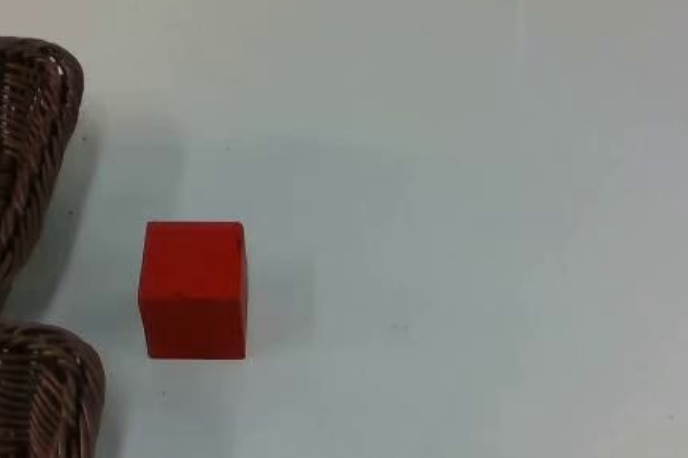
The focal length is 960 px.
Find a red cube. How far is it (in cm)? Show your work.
Location: (192, 286)
Edges: (192, 222), (192, 357)
Apparent size = 357 - 222 = 135 px
Actual size ~ 6.6 cm
Depth = focal length * actual size / apparent size = 960 * 6.6 / 135 = 46.9 cm
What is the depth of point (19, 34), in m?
0.660
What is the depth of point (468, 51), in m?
0.649
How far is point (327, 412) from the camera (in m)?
0.461
